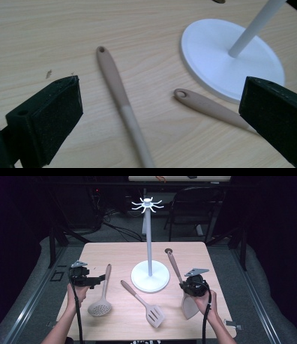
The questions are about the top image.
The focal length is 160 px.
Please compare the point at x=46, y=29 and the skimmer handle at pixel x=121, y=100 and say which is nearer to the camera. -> skimmer handle at pixel x=121, y=100
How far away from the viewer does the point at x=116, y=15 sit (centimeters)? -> 33.4
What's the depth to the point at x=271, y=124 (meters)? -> 0.075
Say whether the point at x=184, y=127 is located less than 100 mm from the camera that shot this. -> no
